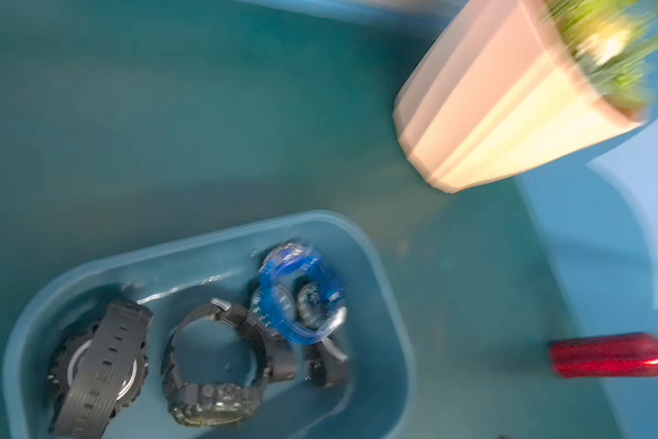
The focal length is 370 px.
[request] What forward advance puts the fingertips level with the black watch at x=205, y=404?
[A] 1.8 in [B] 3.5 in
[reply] B
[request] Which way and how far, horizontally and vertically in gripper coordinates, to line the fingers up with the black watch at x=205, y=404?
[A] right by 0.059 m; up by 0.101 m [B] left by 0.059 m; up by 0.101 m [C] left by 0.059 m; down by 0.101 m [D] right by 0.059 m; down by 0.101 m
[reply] C
